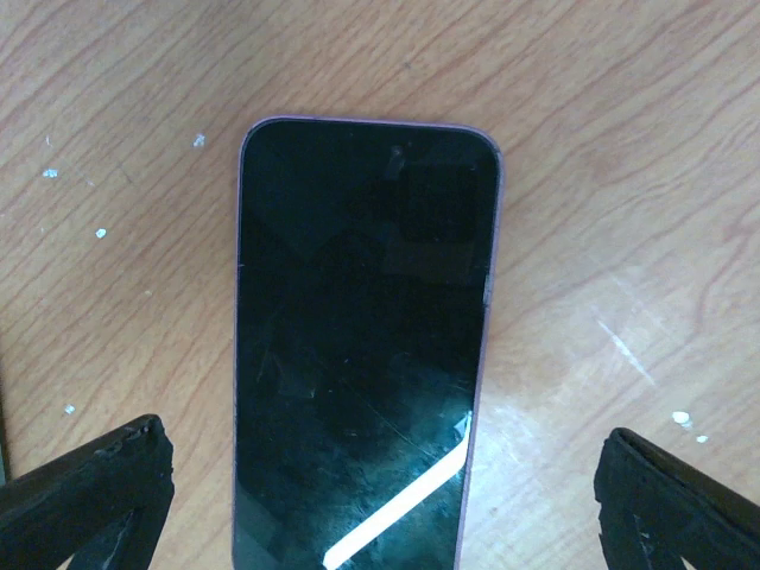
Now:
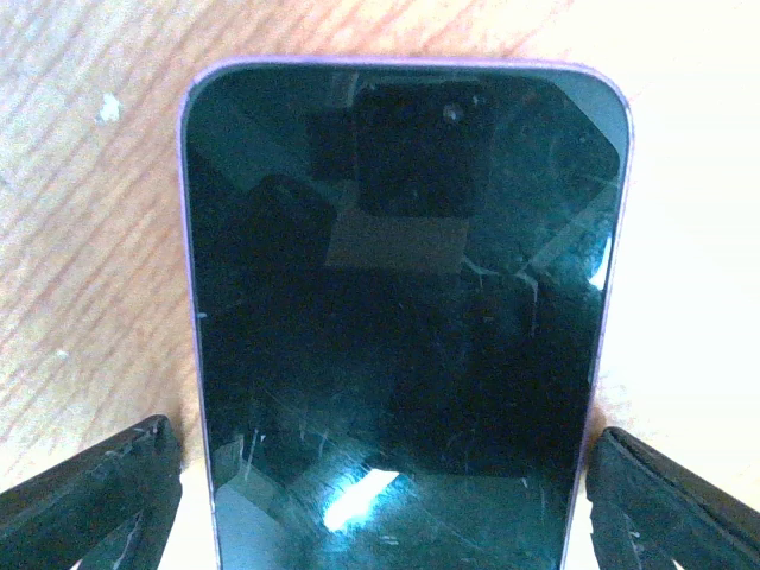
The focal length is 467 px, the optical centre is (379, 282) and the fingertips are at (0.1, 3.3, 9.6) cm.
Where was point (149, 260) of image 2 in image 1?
[211, 234]
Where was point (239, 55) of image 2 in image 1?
[278, 113]
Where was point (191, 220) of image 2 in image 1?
[242, 208]
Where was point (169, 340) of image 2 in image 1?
[217, 287]
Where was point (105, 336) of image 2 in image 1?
[177, 282]
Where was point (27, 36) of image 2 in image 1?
[158, 98]
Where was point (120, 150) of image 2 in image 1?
[202, 165]
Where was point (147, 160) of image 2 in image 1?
[217, 172]
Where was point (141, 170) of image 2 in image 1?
[213, 178]
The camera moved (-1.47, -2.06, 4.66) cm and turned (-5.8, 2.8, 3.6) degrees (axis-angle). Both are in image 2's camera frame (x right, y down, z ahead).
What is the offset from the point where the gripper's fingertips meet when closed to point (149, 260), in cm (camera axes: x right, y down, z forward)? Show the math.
Match in image 1: (211, 234)
Lens distortion: small
Without the rotation = (211, 234) rotated by (5.8, -2.8, -3.6) degrees = (178, 196)
Shift in y = 196 - 260 = -64 px
Pixels from centre = 196 - 282 = -86 px
Depth = (focal length * move down - pixels from centre * move ahead) / shift = (467 * (-2.06) - (-86) * 4.66) / (-64) = (-962.02 - (-400.76)) / (-64) = -561.26 / (-64) = 8.8 cm
Right of the camera = (x - centre x) * depth / focal length = (149 - 379) * 8.8 / 467 = -4.3 cm
Down from the camera = (y - centre y) * depth / focal length = (260 - 282) * 8.8 / 467 = -0.4 cm
From the fingertips = (right, down, depth) - fingertips = (-4.3, -0.4, 8.8) - (0.1, 3.3, 9.6) = (-4.4, -3.7, -0.8) cm
Would the fingertips close on that exact spot? no
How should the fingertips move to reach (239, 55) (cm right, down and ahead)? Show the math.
Match in image 1: (278, 113)
Lens distortion: small
Without the rotation = (278, 113) rotated by (5.8, -2.8, -3.6) degrees = (236, 63)
Shift in y = 63 - 55 = 8 px, too small to triangulate
Depth by eye ~ 7.8 cm
Right of the camera = (x - centre x) * depth / focal length = (239 - 379) * 7.8 / 467 = -2.3 cm
Down from the camera = (y - centre y) * depth / focal length = (55 - 282) * 7.8 / 467 = -3.8 cm
From the fingertips = (right, down, depth) - fingertips = (-2.3, -3.8, 7.8) - (0.1, 3.3, 9.6) = (-2.4, -7.1, -1.8) cm
Would the fingertips close on that exact spot? no
